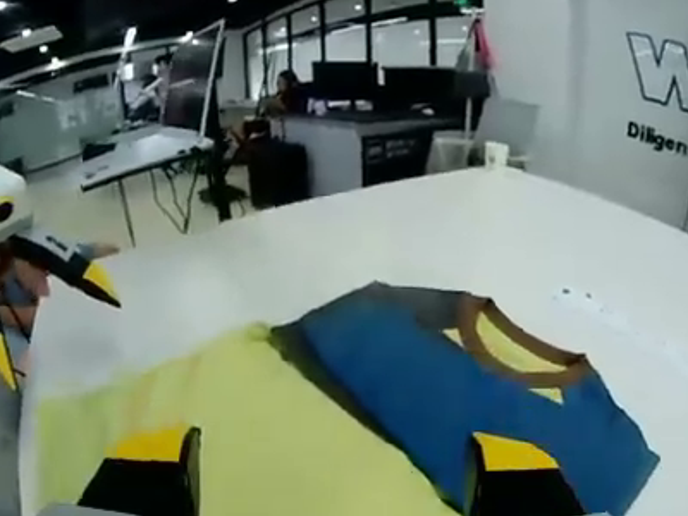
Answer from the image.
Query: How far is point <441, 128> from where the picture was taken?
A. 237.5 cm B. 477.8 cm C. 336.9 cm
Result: A
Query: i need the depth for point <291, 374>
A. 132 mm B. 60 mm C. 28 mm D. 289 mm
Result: D
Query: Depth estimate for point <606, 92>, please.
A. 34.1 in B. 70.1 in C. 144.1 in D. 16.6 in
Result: B
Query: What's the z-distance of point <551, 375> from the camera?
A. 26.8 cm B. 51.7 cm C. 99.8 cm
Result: A
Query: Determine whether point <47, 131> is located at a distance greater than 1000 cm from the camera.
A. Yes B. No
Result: B
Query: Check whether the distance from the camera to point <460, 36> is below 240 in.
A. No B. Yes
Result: B
